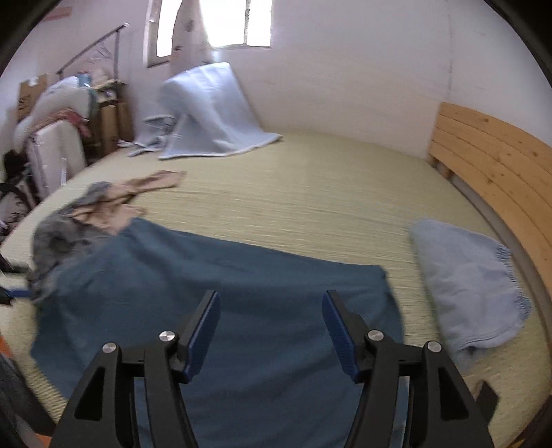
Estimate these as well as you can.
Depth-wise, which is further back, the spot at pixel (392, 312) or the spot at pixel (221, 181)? The spot at pixel (221, 181).
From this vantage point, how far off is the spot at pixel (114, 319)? ~24.1cm.
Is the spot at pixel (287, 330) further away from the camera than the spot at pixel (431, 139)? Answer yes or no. No.
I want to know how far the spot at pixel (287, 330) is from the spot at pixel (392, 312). ~17.0cm.
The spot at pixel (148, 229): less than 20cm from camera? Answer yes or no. No.
